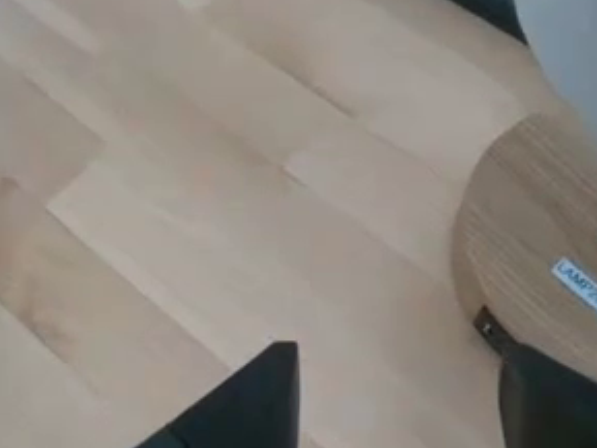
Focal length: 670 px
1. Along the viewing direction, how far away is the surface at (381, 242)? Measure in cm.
33
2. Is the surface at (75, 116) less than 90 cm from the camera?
yes
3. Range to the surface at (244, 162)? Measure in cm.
35
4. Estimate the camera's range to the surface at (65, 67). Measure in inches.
15
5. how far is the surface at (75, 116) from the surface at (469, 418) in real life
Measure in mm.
255
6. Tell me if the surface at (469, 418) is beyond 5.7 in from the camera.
yes
